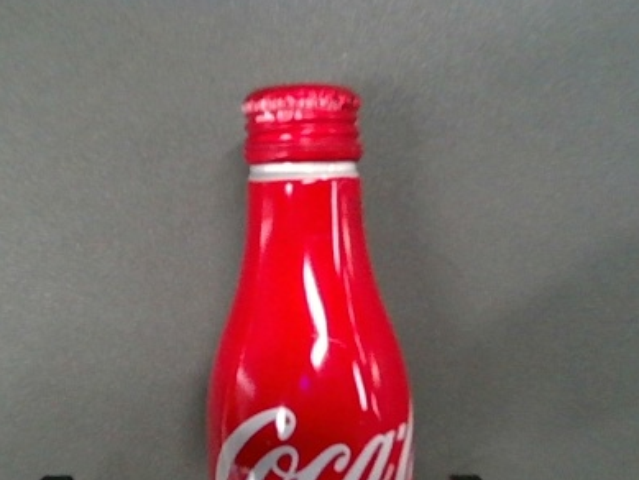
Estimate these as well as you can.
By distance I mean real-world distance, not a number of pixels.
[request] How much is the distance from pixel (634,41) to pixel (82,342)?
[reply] I'd say 7.0 inches.
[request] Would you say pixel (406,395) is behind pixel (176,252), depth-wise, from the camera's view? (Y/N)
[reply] N
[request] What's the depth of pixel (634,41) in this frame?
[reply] I'd say 7.1 inches.
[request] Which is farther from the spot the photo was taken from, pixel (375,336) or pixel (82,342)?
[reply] That would be pixel (82,342).
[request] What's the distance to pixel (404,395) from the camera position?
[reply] About 6.0 inches.
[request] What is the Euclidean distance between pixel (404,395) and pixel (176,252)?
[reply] The distance is about 3.0 inches.
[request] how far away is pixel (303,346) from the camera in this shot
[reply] It's about 5.5 inches away.
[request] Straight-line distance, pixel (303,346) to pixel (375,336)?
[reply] Estimated: 0.7 inches.
